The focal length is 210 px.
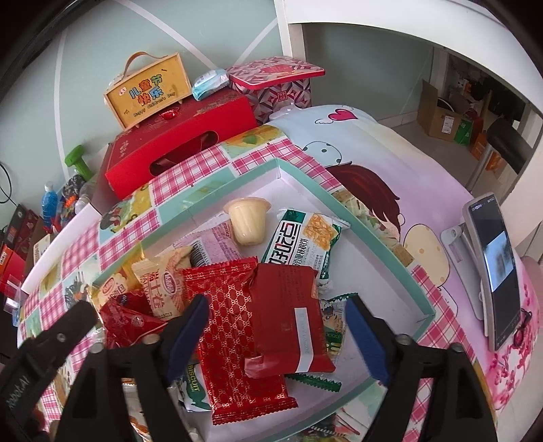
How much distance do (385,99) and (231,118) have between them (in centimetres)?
97.3

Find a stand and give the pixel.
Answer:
(465, 273)

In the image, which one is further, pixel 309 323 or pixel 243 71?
pixel 243 71

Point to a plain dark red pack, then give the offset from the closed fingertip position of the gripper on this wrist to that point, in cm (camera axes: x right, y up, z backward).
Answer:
(288,316), offset (0.7, -1.0, 0.9)

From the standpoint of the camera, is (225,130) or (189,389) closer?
(189,389)

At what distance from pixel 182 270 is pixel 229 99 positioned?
1.241 ft

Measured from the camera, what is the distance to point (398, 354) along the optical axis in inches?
2.46

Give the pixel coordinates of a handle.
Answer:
[139,54]

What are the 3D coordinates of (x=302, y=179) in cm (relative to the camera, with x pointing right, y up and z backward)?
(3.0, 6.5, -22.0)

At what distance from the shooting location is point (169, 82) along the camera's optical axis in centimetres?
34.8

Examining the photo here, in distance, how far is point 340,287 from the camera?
17.3cm

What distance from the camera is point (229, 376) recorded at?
0.384 ft

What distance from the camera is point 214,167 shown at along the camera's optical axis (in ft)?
0.904

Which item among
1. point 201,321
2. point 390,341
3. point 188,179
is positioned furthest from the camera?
point 188,179

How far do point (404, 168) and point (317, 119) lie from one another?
0.171 m

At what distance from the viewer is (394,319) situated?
14.9 centimetres

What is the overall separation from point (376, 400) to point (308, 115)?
16.21 inches

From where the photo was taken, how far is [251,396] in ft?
0.362

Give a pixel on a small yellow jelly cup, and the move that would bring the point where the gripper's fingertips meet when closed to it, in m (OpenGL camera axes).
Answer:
(247,221), offset (-0.026, 0.054, -0.062)

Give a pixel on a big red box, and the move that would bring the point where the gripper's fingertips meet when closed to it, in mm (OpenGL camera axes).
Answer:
[179, 149], offset (-191, 215, -227)

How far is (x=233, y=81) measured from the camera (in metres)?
0.377

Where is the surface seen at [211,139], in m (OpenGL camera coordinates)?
(-0.128, 0.202, -0.374)
